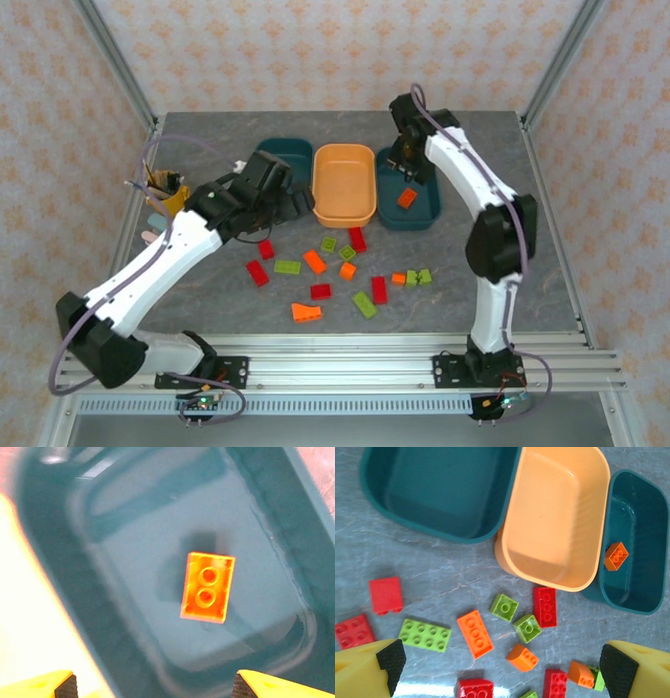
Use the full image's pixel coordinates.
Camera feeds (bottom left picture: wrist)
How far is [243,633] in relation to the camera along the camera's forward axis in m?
0.225

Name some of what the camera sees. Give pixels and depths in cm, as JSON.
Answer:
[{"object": "orange lego", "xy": [208, 587], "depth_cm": 20.3}]

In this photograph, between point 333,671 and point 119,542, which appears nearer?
point 333,671

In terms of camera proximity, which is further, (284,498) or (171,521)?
(171,521)

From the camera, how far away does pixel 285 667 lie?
22.1 cm

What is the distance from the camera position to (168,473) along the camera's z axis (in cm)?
21.8

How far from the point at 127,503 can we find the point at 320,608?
169mm

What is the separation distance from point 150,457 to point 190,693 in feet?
0.660

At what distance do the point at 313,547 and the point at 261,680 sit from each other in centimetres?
12.0

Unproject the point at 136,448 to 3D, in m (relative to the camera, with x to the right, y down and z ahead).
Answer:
(-0.025, -0.097, 0.214)

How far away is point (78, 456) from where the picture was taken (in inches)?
7.77

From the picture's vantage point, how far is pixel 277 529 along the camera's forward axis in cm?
20.7

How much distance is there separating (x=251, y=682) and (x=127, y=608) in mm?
163

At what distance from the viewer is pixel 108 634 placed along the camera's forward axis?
0.199 metres

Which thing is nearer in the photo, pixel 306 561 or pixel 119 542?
pixel 306 561

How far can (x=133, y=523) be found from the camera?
22.6 centimetres

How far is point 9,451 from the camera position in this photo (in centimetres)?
23.4

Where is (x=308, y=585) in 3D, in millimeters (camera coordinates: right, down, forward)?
(104, 10, 204)
